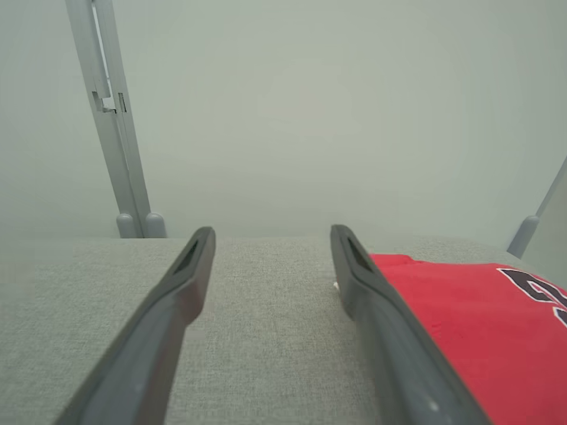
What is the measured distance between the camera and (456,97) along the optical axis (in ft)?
1.943

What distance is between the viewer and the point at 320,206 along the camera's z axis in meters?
0.683

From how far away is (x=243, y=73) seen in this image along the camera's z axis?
1.736ft

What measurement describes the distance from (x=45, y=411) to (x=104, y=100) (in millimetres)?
527

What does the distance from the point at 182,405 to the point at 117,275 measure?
16.2 centimetres

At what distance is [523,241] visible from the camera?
2.561 feet

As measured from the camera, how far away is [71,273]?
0.949ft

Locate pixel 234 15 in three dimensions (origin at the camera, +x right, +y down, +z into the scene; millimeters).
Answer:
(-83, -336, 484)

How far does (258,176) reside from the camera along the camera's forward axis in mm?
631

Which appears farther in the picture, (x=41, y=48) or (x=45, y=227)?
(x=45, y=227)

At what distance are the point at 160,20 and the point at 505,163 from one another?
30.06 inches

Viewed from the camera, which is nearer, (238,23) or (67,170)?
(238,23)

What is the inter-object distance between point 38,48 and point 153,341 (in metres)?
0.660

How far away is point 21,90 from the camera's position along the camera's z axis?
0.499 metres

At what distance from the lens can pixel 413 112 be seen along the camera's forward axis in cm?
59.8

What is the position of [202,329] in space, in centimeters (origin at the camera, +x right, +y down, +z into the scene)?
(-6.8, 9.9, 24.2)

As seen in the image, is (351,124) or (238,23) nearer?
(238,23)

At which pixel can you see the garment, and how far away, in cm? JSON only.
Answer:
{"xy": [473, 330], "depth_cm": 20.5}
